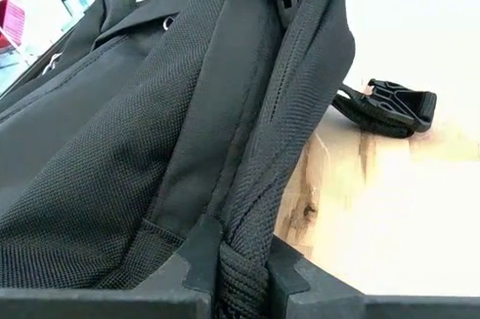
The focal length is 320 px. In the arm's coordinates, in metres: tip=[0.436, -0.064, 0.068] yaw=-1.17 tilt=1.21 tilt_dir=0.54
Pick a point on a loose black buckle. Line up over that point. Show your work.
Loose black buckle: at (392, 100)
Where the gripper would land: (271, 315)
Offset right in the image ≈ 0.095 m
Offset up in the image ≈ 0.097 m
Image right, in the arm's axes = (cos(yaw), sin(yaw)) = (cos(-1.17), sin(-1.17)) = (0.390, -0.921)
Image up, in the arm's axes = (-sin(yaw), cos(yaw)) = (0.921, 0.390)
Move = offset right × image right + offset up × image up = 0.095 × (0.390, -0.921) + 0.097 × (0.921, 0.390) = (0.126, -0.050) m
New position = tip + move = (0.436, -0.064) + (0.126, -0.050) = (0.562, -0.114) m
Distance to move = √(0.126² + (-0.050)²) = 0.136 m
Lined up to begin with (within 0.02 m)? 0.136 ≥ 0.02, so no
